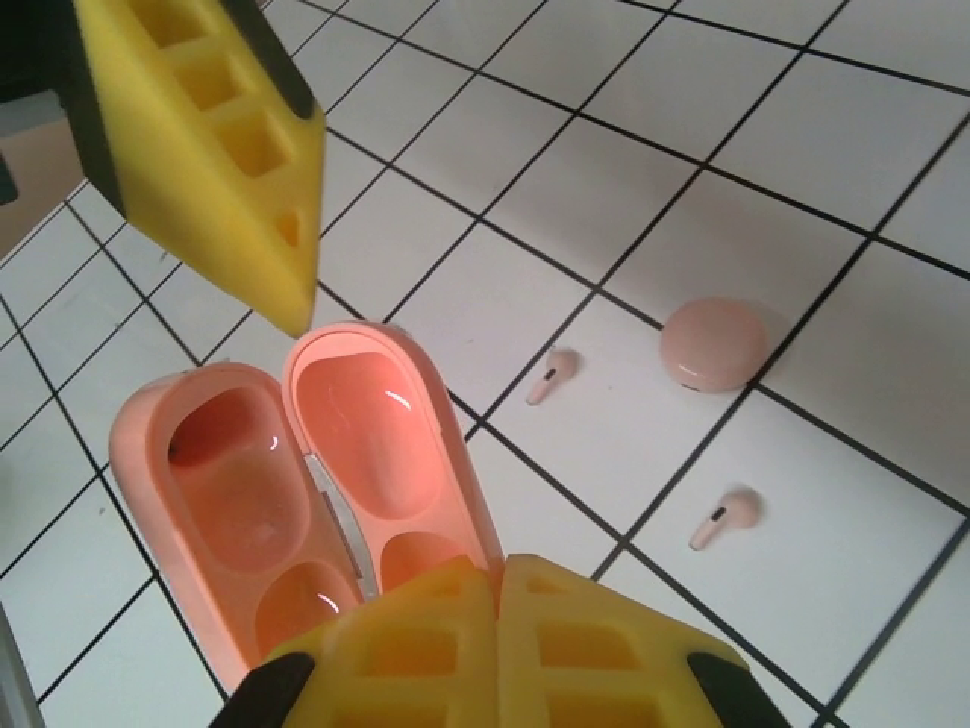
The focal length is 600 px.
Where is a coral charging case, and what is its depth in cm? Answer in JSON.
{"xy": [303, 470], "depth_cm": 9.3}
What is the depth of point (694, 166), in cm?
35.5
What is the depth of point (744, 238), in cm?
32.5
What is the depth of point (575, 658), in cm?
7.1
